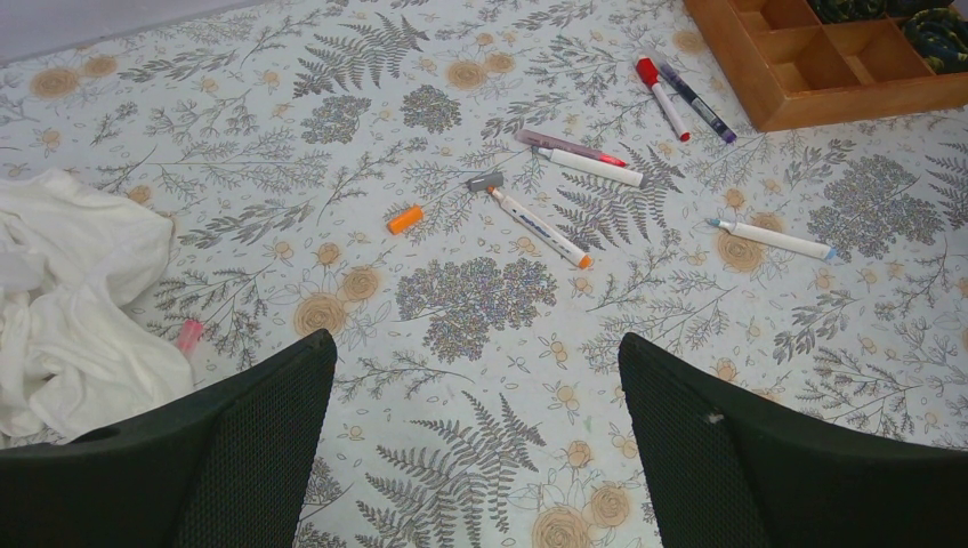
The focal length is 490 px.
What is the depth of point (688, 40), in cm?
55.3
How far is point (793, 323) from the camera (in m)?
0.413
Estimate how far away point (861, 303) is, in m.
0.427
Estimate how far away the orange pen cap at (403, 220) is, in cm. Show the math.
Physical size ≈ 3.3 cm
Edges: (389, 230), (421, 209)
Apparent size = √((421 − 389)² + (230 − 209)²) = 38 px
Depth = focal length × physical size ÷ apparent size = 490 × 3.3 ÷ 38 = 42.6 cm
